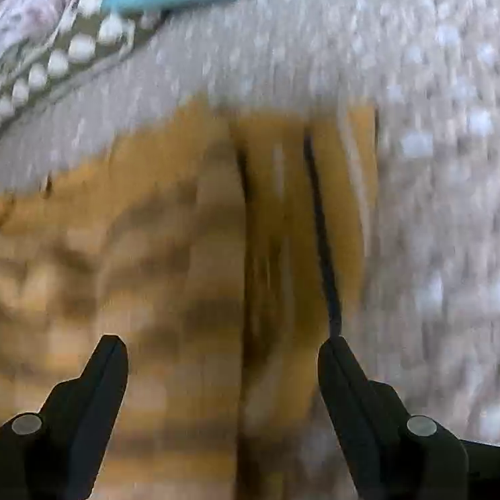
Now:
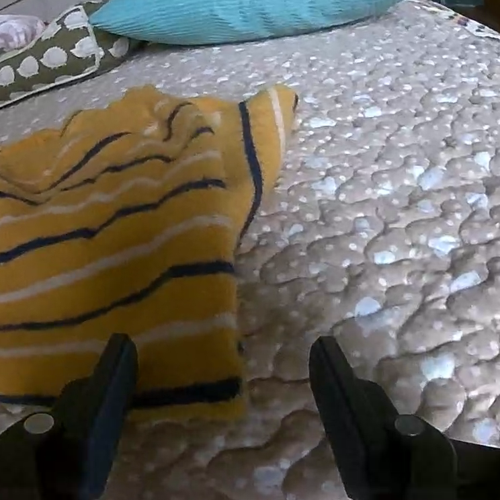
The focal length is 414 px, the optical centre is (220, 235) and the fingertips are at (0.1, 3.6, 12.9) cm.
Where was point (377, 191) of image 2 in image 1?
[494, 301]
